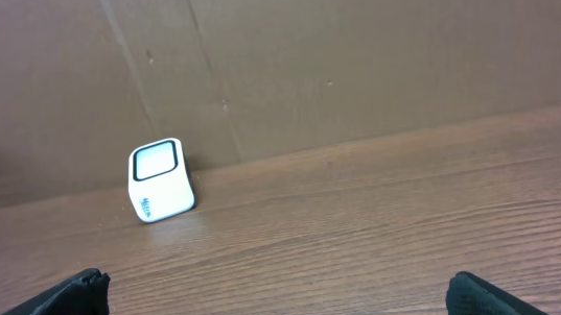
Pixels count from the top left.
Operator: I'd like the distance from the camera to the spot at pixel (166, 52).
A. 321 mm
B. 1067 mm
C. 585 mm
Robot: C.
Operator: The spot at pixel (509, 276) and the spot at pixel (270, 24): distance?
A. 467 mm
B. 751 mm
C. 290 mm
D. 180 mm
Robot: A.
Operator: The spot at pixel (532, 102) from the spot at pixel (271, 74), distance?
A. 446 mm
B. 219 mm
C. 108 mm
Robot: A.
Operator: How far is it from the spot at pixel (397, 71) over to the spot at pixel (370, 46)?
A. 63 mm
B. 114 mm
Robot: A.
